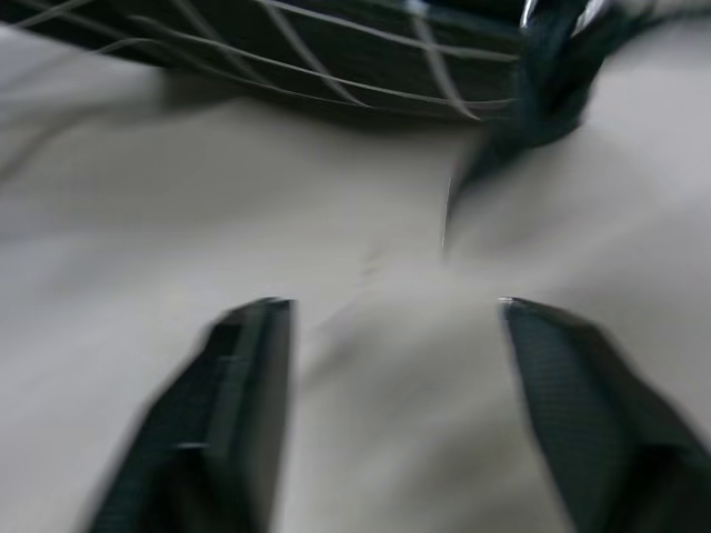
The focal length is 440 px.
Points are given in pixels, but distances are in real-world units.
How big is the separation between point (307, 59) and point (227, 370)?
0.127 metres

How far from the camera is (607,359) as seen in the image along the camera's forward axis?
0.228ft

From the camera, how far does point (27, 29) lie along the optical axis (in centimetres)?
19.1

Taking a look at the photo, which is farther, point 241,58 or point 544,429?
point 241,58

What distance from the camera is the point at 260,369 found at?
2.68 inches

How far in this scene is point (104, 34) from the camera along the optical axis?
190mm

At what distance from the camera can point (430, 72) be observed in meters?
0.136

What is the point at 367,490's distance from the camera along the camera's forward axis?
101 millimetres

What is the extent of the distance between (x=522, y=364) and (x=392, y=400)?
0.038 metres

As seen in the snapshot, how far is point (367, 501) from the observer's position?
0.099 m

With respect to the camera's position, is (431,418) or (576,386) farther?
(431,418)

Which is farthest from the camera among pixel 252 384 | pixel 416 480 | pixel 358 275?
pixel 358 275

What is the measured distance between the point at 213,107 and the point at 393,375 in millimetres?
168

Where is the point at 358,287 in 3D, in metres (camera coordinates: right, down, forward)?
(0.003, 0.007, 0.150)

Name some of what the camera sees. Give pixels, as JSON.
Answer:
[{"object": "cord", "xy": [544, 77]}]

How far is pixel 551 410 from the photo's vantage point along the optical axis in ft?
0.259

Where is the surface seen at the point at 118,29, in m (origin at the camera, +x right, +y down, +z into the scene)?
(-0.098, -0.100, 0.184)

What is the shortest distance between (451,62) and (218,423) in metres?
0.114
